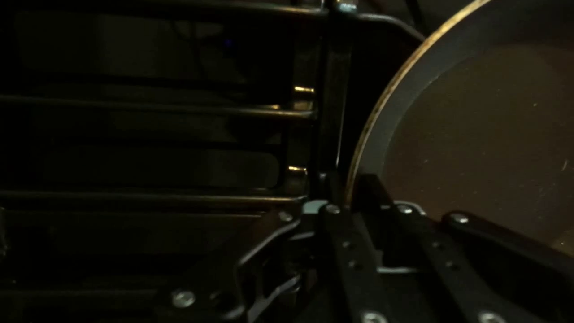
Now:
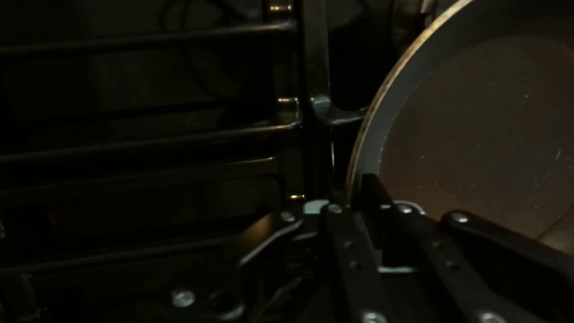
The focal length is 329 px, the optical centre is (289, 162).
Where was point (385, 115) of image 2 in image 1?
moved
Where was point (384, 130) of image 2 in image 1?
moved
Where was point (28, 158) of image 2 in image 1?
[48, 197]
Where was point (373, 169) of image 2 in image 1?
moved
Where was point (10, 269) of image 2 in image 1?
[9, 293]
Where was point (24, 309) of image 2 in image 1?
out of view
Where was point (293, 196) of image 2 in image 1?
hidden
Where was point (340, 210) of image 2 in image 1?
on the gripper
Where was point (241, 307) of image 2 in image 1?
on the gripper
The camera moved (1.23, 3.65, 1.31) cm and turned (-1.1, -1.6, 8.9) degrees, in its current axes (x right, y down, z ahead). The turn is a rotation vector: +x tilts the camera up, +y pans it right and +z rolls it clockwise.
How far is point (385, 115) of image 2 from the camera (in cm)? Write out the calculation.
Match in image 1: it moved, so can't triangulate
Estimated depth ≈ 16.7 cm
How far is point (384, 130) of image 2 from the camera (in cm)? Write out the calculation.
Match in image 1: it moved, so can't triangulate
Estimated depth ≈ 17.3 cm
